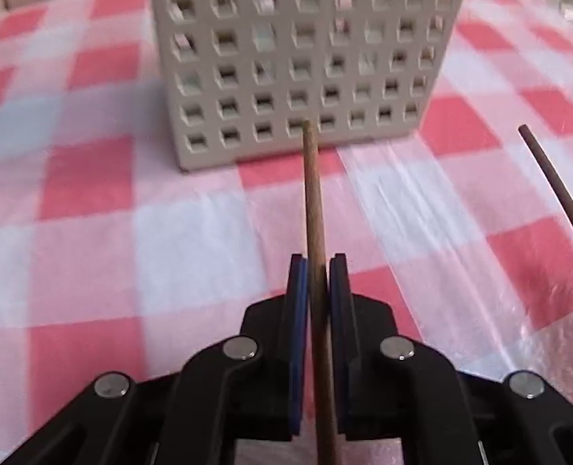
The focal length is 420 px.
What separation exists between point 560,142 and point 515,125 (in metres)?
0.04

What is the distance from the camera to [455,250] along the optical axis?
19.5 centimetres

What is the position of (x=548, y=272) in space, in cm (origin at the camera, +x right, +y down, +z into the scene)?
(13.5, 2.6, 18.7)

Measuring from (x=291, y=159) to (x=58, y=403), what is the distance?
169mm

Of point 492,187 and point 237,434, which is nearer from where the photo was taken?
point 237,434

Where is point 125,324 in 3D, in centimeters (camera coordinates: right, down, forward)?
(-6.9, 4.1, 16.7)

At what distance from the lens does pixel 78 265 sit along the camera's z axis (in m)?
0.18

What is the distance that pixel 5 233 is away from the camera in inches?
7.35

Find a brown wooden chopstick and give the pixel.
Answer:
[313, 208]

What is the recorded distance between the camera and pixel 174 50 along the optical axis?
15.4cm

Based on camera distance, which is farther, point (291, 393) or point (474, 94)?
point (474, 94)

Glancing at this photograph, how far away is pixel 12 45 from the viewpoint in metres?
0.29

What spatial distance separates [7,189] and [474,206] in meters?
0.27

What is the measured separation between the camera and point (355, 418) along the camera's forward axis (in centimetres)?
7.0

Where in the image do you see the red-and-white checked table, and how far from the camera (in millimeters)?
(17, 208), 196 millimeters

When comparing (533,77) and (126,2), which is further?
(126,2)

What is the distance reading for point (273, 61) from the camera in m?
0.17

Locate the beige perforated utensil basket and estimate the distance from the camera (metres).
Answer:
(293, 38), 0.163 metres

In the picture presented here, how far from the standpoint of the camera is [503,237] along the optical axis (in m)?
0.20
